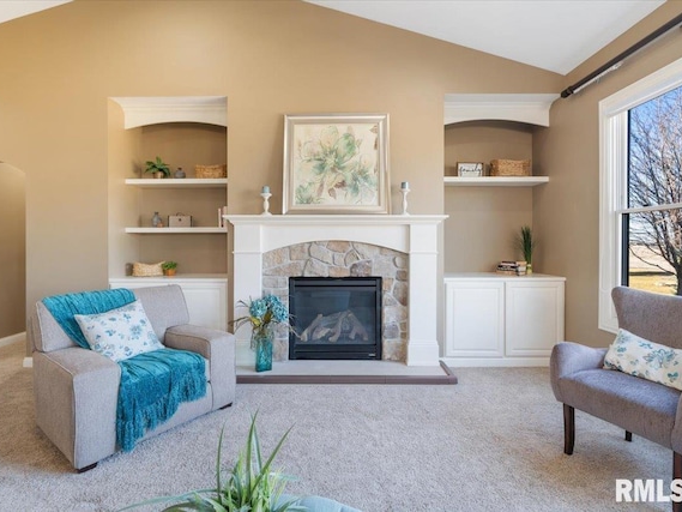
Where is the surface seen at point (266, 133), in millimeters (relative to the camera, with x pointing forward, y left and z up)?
(3635, 737, 1208)

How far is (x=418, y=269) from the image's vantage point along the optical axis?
3.56 meters

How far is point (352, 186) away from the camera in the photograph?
3.58 meters

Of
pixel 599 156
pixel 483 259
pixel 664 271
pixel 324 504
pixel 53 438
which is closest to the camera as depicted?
pixel 324 504

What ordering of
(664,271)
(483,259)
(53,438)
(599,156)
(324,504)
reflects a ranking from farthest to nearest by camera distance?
(483,259) > (599,156) > (664,271) > (53,438) > (324,504)

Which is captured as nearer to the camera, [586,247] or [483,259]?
[586,247]

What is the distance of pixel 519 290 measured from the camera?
3.71 m

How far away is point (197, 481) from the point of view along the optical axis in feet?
6.12

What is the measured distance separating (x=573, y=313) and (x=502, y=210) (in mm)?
1325

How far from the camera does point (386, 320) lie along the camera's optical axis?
11.9 ft

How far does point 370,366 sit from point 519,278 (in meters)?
1.70

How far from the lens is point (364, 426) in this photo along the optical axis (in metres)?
2.48

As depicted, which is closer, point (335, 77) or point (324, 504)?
point (324, 504)

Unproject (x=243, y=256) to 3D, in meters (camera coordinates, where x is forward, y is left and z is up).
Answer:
(3.52, 0.93, 0.00)

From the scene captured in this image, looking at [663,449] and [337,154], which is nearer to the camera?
[663,449]

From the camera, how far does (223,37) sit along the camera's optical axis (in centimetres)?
360

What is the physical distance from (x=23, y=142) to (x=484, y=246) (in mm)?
4941

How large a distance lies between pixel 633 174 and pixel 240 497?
11.7ft

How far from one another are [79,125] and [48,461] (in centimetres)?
304

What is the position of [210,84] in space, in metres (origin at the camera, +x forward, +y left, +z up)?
(3.61, 1.29, 1.69)

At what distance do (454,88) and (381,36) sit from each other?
877mm

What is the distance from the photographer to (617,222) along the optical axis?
3152 mm

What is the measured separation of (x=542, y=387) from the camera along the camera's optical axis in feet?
10.5
